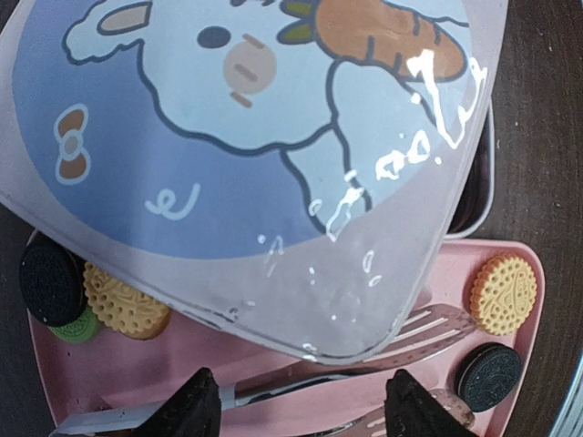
* **the point at (355, 283) camera depth:** 3.1 inches
* **the point at (156, 158) camera range:** 2.9 inches
* **closer: the point at (168, 327) or the point at (275, 205):** the point at (275, 205)
* **the point at (469, 104) vs the point at (512, 190) closest:** the point at (469, 104)
* **camera range to the point at (184, 412):** 2.6 inches
